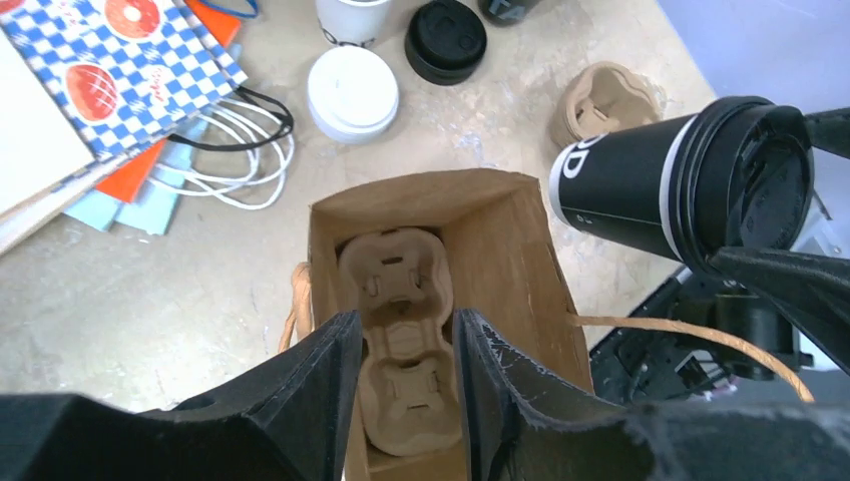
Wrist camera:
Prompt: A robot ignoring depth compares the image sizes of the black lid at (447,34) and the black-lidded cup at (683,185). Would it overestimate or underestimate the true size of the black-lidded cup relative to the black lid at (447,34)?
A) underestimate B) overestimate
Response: B

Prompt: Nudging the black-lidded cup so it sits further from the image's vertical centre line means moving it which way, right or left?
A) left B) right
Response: B

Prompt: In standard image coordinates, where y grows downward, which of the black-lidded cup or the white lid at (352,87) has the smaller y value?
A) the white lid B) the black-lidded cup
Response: A

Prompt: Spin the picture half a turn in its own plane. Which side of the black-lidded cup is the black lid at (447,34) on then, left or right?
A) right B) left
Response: A

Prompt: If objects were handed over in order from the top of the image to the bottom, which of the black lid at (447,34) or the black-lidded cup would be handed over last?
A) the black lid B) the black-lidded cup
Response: B

